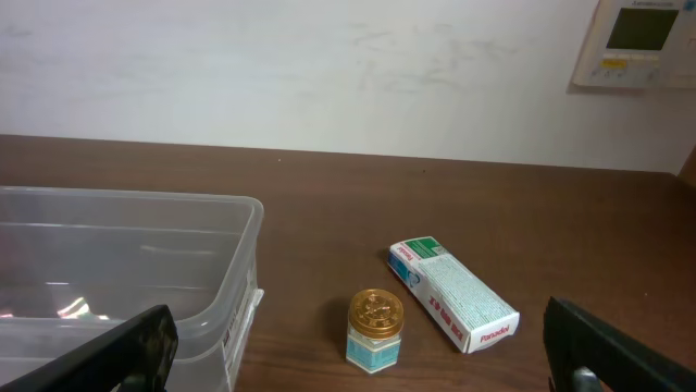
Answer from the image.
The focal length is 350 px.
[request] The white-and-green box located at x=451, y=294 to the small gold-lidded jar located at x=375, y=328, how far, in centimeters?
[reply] ~8.8 cm
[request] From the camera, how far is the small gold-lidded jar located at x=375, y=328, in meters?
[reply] ~0.240 m
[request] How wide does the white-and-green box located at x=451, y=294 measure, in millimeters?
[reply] ~53 mm
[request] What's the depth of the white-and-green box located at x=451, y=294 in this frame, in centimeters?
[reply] ~29.5 cm
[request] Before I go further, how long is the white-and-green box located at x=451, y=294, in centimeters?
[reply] ~12.5 cm
